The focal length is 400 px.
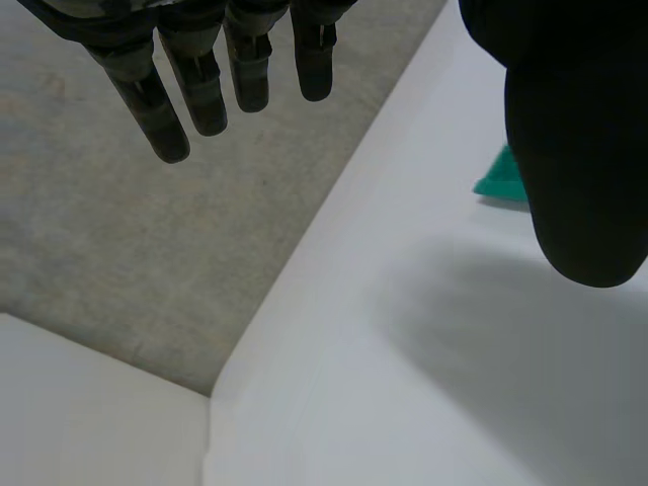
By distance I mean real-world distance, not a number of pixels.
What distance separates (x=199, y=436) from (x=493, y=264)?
47.8 cm

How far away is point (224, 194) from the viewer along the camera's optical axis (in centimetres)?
62.6

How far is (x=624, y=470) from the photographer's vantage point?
0.14 meters

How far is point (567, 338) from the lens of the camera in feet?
0.61

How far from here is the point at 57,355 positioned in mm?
542

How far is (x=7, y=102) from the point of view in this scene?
0.53 m

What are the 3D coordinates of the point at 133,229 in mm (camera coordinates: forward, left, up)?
(600, 291, 26)

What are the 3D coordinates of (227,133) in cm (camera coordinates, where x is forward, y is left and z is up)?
(61.1, 15.0, 17.4)

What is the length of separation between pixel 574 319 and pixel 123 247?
59.4cm

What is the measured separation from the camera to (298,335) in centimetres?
45.1

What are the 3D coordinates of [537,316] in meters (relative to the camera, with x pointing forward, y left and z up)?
(0.205, -0.110, -0.036)

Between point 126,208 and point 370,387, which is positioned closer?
point 370,387

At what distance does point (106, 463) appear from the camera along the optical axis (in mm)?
427

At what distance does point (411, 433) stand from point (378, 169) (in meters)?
0.35

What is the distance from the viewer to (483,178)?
0.30 metres

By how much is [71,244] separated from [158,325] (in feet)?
0.58

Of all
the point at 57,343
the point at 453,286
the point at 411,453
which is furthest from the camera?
the point at 57,343

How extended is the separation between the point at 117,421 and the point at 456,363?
0.45 metres

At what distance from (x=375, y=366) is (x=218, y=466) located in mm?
285

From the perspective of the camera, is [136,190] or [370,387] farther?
[136,190]

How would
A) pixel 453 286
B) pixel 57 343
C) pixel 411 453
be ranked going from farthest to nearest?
pixel 57 343
pixel 453 286
pixel 411 453

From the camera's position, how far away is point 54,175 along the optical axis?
0.56m
